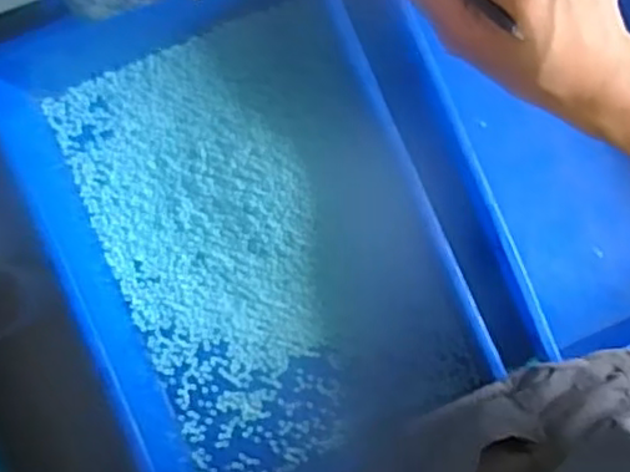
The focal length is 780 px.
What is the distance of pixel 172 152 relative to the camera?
69.2 cm

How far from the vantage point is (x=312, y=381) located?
685 millimetres

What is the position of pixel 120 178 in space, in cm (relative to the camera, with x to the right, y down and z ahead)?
(-15.7, -4.9, 69.8)

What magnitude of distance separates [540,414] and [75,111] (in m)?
0.478

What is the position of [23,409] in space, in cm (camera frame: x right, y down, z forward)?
(-22.7, 13.8, 68.5)

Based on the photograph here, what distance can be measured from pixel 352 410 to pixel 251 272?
14.8cm

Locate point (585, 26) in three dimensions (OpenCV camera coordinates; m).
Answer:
(0.109, -0.085, 0.298)

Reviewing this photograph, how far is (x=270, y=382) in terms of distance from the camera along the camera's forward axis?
0.683 m

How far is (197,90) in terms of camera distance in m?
0.693

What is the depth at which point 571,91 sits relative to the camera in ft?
1.011

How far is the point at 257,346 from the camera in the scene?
686 mm

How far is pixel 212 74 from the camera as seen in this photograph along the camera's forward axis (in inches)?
27.31

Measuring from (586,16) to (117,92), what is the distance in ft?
1.617

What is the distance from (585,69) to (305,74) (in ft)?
1.294

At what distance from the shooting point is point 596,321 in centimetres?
65.1

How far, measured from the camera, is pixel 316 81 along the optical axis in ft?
2.200

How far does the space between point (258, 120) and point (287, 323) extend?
0.570 ft

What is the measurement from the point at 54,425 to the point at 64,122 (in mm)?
249
